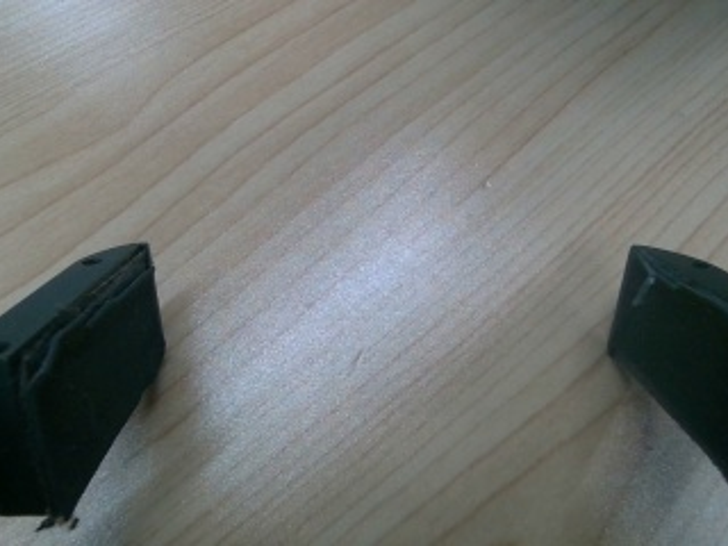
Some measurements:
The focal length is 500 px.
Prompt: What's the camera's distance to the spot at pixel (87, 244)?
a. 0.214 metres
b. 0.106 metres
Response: b

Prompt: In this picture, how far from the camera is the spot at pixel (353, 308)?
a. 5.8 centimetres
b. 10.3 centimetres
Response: b

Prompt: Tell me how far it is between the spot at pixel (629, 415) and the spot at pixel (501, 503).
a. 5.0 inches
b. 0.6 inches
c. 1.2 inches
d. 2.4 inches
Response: c

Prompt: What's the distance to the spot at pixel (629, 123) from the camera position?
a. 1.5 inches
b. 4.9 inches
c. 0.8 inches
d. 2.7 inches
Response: b

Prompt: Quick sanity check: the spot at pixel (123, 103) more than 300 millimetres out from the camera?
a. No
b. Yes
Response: a

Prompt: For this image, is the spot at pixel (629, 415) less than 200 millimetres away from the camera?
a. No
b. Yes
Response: b

